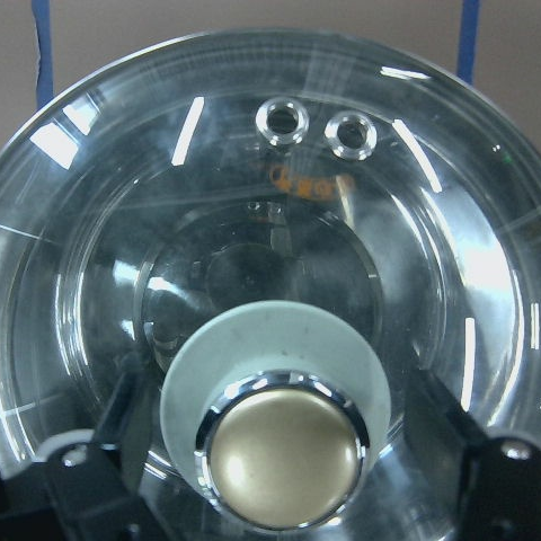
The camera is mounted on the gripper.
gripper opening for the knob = 0.037 m
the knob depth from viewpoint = 0.130 m
